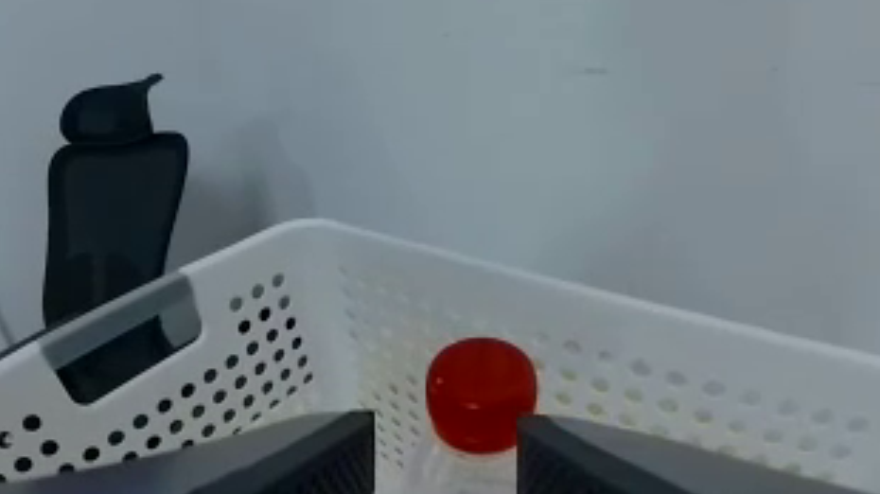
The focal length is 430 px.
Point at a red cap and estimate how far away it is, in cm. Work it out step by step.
Location: (484, 384)
Opposite edges: (481, 339), (481, 452)
Size in pixels = 452 - 339 = 113 px
Actual size ≈ 3.3 cm
Depth = focal length · actual size / size in pixels = 430 · 3.3 / 113 = 12.6 cm
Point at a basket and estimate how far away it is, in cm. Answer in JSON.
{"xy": [313, 313], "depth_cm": 27.3}
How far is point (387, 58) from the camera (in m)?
0.87
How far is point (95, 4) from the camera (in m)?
1.01
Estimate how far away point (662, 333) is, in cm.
16.5
